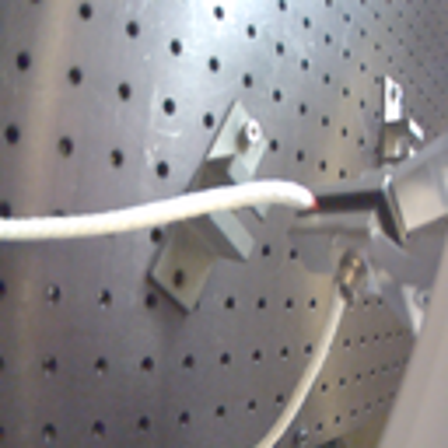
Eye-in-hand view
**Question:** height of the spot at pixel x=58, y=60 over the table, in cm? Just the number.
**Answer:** 0.0

